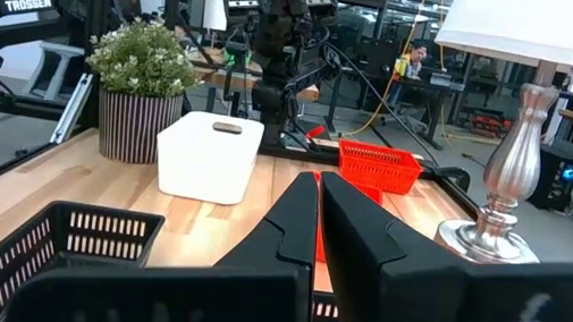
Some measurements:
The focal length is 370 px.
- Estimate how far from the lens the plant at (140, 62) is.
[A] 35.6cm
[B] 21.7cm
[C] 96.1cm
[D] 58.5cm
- D
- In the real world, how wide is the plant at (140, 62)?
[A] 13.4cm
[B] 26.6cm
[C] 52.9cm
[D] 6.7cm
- A
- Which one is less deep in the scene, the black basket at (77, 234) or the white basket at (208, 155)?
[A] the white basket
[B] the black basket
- B
